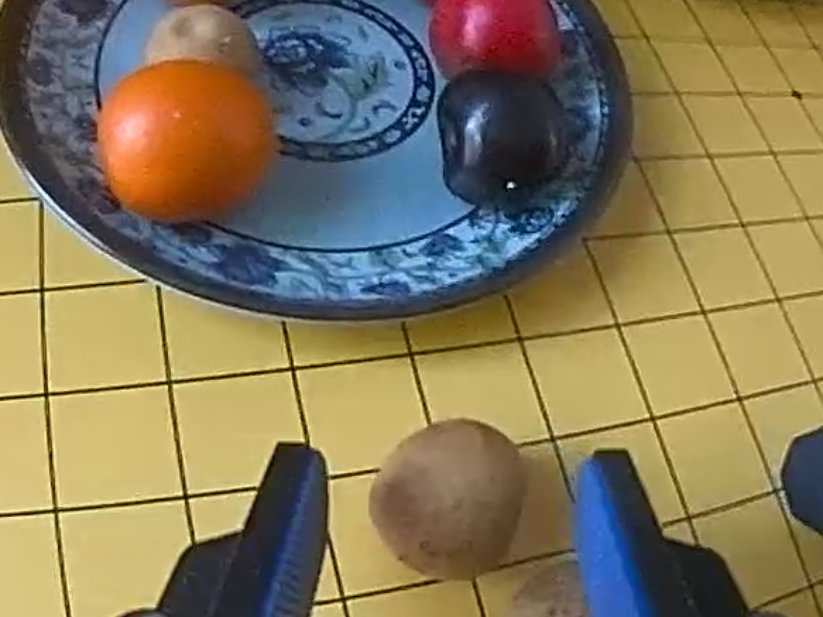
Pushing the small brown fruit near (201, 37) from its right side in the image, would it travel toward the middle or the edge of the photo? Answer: the edge
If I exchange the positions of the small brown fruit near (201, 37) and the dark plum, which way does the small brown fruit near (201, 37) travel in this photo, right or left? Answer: right
